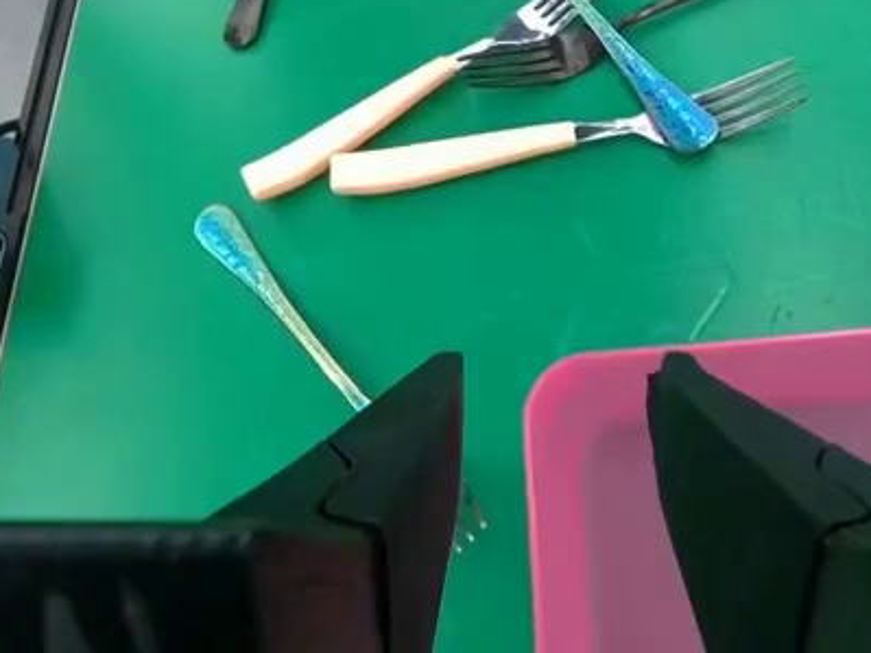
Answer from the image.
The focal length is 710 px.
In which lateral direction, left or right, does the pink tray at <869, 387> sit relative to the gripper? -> I'd say right.
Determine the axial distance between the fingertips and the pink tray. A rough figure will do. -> Close to 0.11 m.
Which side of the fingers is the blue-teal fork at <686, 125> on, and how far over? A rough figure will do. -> Close to 0.07 m right.
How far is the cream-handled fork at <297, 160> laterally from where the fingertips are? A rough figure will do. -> Around 0.10 m left.
